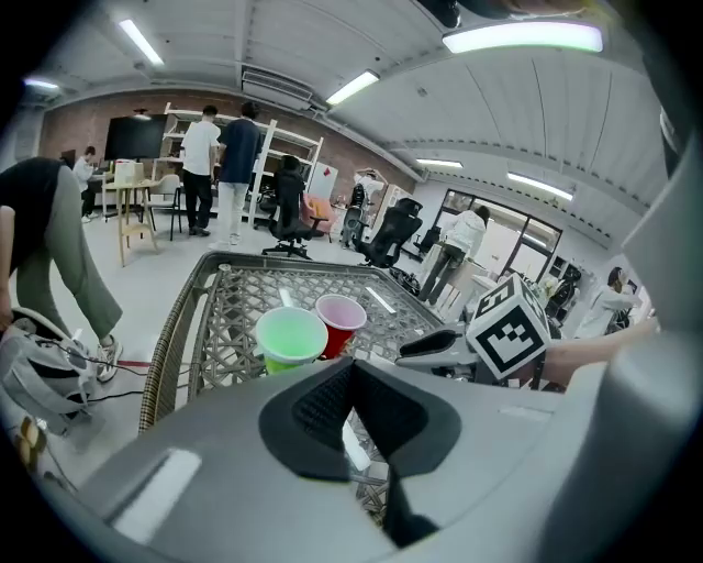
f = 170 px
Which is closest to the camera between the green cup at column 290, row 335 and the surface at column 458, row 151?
green cup at column 290, row 335
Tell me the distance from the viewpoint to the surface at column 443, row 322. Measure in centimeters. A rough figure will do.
44
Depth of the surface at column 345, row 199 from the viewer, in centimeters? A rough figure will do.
427
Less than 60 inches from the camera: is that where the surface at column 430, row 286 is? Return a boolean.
False
